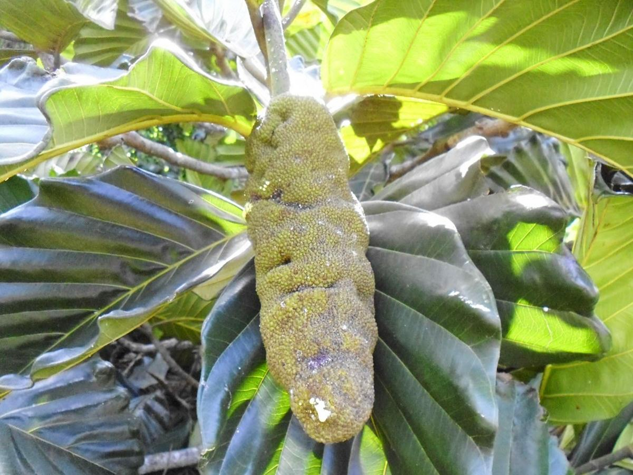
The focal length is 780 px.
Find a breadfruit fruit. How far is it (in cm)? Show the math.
Position in the image: (311, 267)
Endpoints: (288, 94), (336, 441)
Size in the image = √((336 − 288)² + (441 − 94)²) = 350 px
Real size ≈ 18.4 cm
Distance = focal length × real size ÷ size in the image = 780 × 18.4 ÷ 350 = 41.0 cm
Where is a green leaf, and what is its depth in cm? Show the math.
Position in the image: (512, 257)
Endpoints: (438, 156), (590, 358)
Size in the image = √((590 − 438)² + (358 − 156)²) = 253 px
Real size ≈ 14.8 cm
Distance = focal length × real size ÷ size in the image = 780 × 14.8 ÷ 253 = 45.6 cm
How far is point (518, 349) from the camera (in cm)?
47.5
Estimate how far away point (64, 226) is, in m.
0.475
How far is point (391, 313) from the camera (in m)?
0.424
